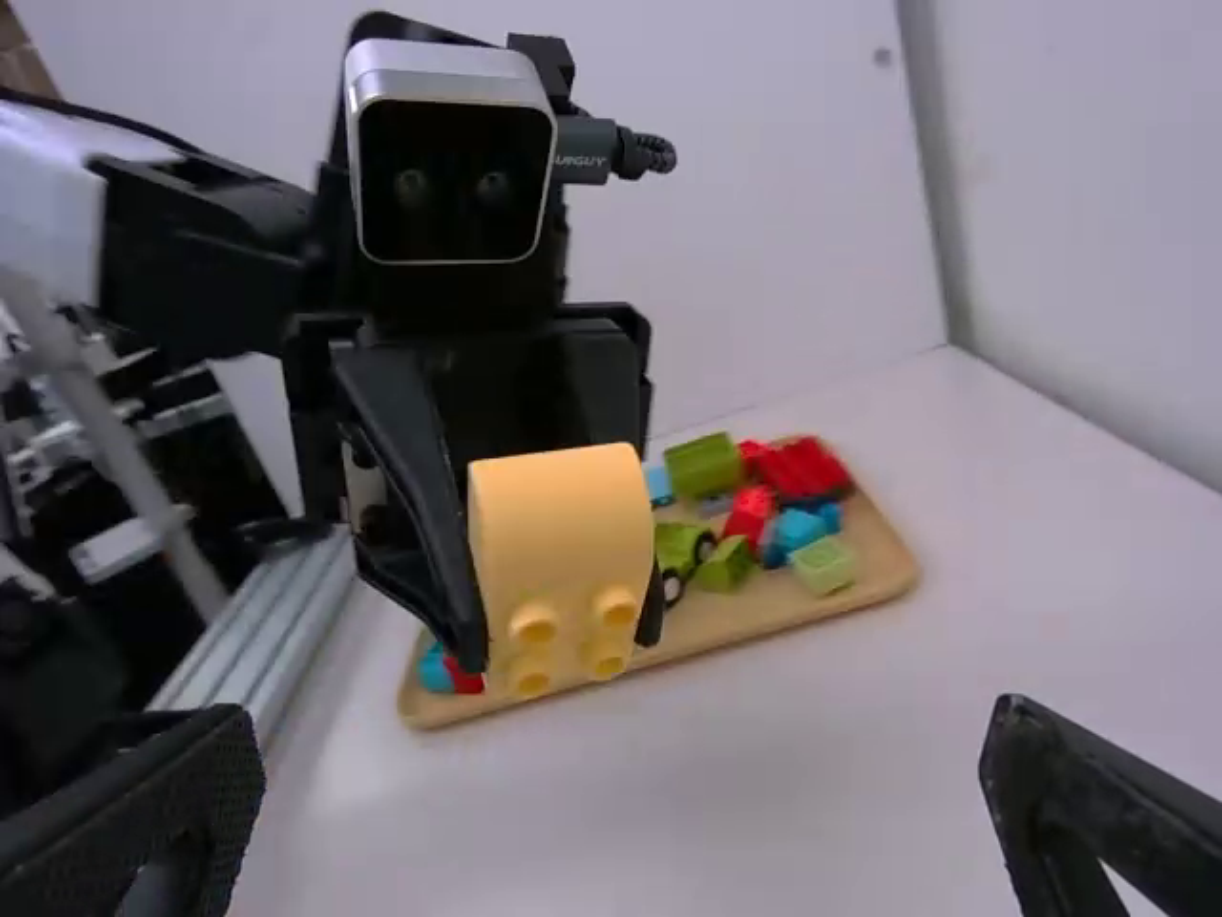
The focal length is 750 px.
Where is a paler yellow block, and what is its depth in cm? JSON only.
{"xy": [558, 520], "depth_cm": 13.3}
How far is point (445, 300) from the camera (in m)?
0.20
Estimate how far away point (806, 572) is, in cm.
50.5
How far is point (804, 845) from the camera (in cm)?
35.1
